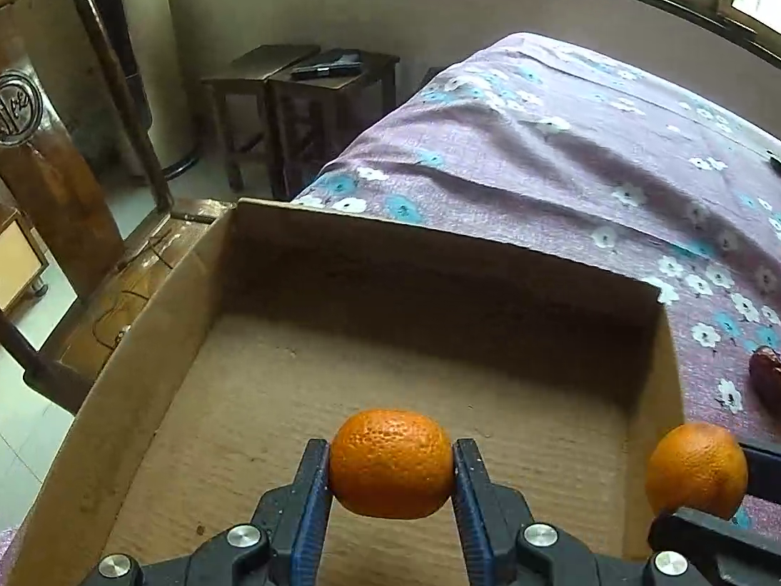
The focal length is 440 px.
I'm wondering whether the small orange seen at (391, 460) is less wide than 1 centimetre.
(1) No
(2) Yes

(1) No

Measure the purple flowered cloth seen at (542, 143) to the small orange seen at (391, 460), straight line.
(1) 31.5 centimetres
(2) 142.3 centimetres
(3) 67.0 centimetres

(1) 31.5 centimetres

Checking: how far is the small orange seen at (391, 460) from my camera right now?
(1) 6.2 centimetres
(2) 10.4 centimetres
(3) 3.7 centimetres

(2) 10.4 centimetres

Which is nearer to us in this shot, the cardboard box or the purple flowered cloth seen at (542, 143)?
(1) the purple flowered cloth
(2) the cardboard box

(2) the cardboard box

